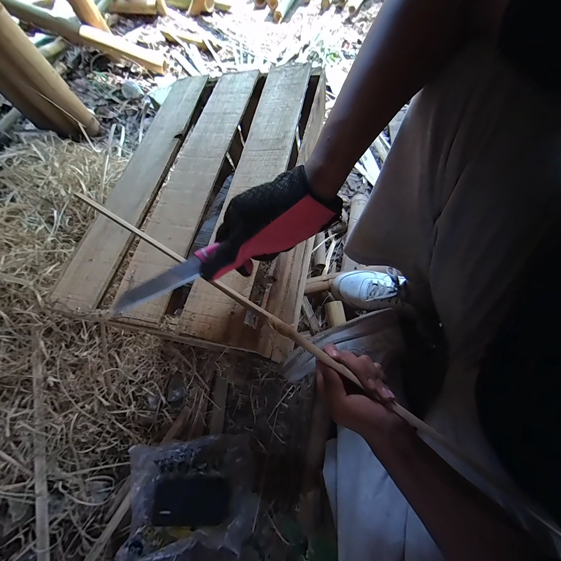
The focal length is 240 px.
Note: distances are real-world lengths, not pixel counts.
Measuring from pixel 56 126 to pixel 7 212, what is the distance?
0.514 meters

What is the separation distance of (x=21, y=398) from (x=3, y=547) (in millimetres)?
320

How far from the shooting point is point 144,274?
37.6 cm

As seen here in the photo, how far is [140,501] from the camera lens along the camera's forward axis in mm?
560

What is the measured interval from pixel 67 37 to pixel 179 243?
1.524 m

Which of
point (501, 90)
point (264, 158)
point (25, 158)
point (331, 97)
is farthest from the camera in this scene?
point (331, 97)

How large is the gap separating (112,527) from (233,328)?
63.3 cm

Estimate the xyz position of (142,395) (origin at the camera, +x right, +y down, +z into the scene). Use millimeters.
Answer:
(-375, 313, 657)

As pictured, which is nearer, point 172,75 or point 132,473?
point 132,473

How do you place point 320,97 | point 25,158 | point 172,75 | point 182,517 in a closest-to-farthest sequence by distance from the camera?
point 320,97 < point 182,517 < point 25,158 < point 172,75

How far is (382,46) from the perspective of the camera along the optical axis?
22.4 centimetres

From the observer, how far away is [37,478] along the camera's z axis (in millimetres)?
575

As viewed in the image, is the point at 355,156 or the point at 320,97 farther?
the point at 320,97

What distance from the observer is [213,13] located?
142.6cm

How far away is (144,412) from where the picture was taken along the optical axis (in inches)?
25.23

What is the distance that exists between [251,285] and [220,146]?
0.298 metres

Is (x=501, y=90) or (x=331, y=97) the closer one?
(x=501, y=90)

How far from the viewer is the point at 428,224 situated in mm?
331

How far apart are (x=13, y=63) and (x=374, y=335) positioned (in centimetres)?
140.0

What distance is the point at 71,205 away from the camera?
2.505ft

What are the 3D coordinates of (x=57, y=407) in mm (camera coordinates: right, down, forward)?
(-574, 326, 619)

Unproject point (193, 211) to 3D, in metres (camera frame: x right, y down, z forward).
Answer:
(-0.147, -0.116, 0.407)

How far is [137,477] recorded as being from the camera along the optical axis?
567 millimetres
